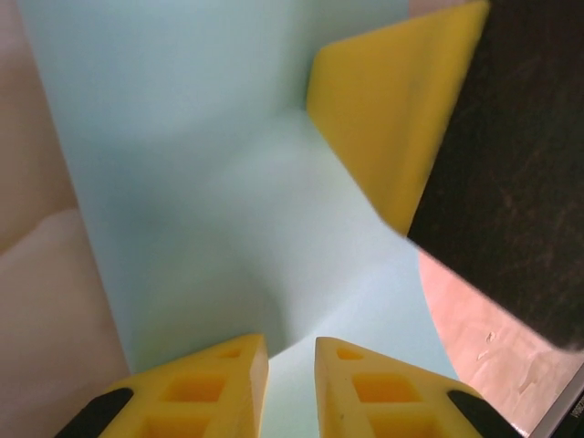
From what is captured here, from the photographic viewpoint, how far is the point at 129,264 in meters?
0.07

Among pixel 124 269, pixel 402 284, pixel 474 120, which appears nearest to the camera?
pixel 474 120

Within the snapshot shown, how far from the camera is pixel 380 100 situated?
5.7 cm

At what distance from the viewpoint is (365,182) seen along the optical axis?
0.210 feet

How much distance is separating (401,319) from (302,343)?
0.04 meters

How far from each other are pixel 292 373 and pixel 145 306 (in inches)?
2.08

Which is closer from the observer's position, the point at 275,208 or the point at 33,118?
the point at 33,118

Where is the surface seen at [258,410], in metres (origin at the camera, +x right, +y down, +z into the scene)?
(-0.007, 0.046, 0.088)

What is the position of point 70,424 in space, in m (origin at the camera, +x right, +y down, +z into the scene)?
(-0.033, 0.031, 0.054)

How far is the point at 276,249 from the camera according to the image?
0.09m

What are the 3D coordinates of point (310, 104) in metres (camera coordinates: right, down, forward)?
(0.006, -0.027, 0.082)

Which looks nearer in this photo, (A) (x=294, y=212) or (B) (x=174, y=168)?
(B) (x=174, y=168)

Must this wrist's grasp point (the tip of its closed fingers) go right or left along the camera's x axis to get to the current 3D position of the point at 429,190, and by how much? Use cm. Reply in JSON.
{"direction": "right", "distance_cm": 2.0}

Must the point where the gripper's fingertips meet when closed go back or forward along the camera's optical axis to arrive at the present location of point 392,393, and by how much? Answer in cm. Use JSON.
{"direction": "back", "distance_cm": 2.2}

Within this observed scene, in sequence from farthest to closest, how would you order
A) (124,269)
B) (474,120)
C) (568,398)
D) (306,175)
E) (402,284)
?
(568,398) → (402,284) → (306,175) → (124,269) → (474,120)

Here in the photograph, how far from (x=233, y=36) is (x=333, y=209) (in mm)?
49

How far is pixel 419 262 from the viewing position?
12.8cm

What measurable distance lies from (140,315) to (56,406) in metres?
0.02

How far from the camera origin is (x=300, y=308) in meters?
0.10

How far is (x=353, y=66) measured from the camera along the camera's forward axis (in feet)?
0.21

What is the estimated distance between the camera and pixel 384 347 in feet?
0.42

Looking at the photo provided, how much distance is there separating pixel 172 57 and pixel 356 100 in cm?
3.4

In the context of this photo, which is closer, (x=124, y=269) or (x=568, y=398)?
(x=124, y=269)

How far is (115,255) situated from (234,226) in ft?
0.08

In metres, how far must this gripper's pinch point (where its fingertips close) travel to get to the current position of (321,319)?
0.02

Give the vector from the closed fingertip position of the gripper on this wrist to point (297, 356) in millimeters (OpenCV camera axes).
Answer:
(2, 5, 11)

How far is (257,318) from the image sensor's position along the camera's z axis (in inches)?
3.60
